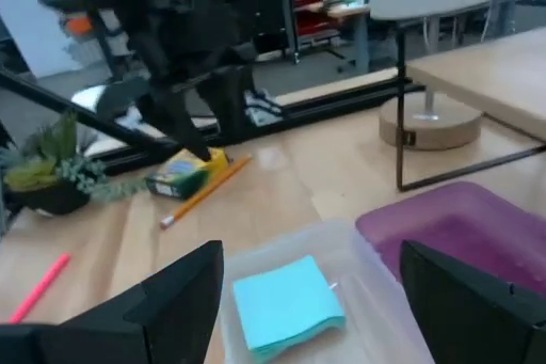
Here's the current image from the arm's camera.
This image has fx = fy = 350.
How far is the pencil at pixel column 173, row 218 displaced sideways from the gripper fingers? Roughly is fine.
Left 6 inches.
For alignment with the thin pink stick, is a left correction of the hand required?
Yes.
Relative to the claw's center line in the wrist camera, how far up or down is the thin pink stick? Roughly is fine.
Down 7 inches.
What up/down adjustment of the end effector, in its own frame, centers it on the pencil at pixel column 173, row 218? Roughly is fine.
Down 5 inches.
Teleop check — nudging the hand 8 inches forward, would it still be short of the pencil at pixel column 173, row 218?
Yes.
